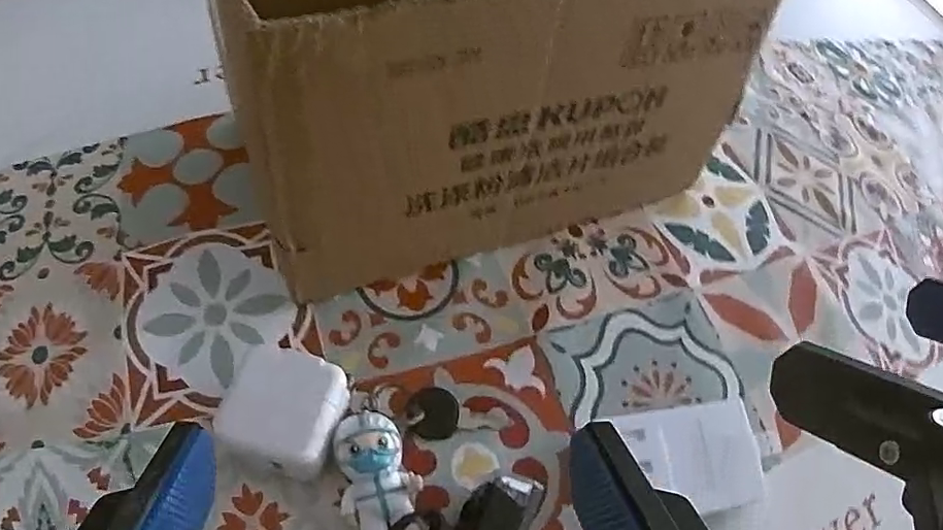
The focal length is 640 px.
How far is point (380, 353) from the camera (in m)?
0.281
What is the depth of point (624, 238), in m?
0.319
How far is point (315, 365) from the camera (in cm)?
24.5
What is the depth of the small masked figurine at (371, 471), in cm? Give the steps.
Actual size ≈ 4.6 cm
Endpoints: (348, 413), (392, 524)
Size in the image = sqrt((392 - 348)^2 + (524 - 413)^2) = 119 px
Depth = focal length * actual size / size in the image = 640 * 4.6 / 119 = 24.7 cm
